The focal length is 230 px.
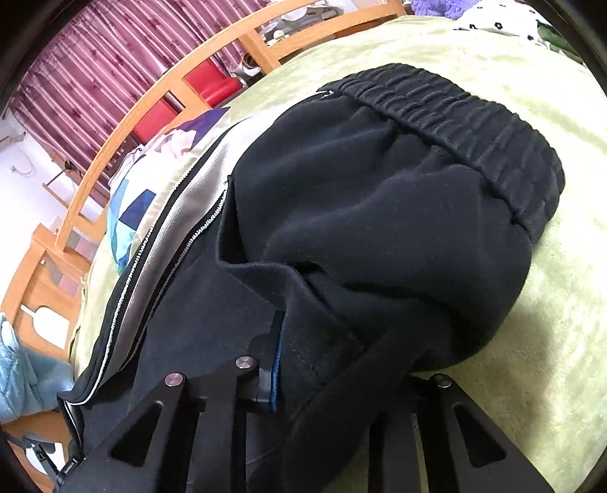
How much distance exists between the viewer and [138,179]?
12.45 inches

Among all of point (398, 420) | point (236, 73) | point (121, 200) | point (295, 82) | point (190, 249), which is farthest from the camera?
point (236, 73)

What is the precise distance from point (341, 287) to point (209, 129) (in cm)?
41.4

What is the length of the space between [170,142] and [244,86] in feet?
3.975

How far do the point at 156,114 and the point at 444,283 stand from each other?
2.078 metres

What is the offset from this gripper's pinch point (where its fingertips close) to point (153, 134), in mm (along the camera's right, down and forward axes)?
(-1228, -1023, 1231)

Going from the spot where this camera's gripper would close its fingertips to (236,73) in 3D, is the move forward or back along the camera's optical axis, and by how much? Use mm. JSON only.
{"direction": "forward", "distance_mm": 1073}

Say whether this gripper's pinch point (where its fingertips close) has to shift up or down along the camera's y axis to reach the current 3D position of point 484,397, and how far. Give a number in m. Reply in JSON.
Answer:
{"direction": "down", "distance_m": 0.021}

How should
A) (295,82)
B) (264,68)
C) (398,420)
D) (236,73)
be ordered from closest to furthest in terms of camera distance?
(398,420)
(295,82)
(264,68)
(236,73)

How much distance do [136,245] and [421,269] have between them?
0.394 meters

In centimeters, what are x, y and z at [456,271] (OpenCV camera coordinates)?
(4.5, 0.4, 6.0)

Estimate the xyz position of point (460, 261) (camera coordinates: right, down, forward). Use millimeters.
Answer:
(46, 1, 59)

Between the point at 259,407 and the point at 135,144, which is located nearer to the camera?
the point at 259,407

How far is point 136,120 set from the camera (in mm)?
502

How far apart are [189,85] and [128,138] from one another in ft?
4.726

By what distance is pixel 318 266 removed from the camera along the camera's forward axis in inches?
3.50

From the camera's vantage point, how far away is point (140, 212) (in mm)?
306

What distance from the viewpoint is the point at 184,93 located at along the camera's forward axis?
20.70 inches

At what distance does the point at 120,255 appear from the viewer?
11.60 inches

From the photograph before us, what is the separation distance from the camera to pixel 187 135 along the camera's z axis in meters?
0.345

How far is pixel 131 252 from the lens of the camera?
29.8cm

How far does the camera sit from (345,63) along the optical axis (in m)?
0.358

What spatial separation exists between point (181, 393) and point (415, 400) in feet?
0.259

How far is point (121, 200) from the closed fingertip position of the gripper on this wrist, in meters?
0.404

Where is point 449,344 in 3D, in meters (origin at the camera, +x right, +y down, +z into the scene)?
(0.051, 0.031, 0.069)

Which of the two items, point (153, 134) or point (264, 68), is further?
point (153, 134)

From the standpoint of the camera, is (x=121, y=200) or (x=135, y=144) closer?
(x=121, y=200)
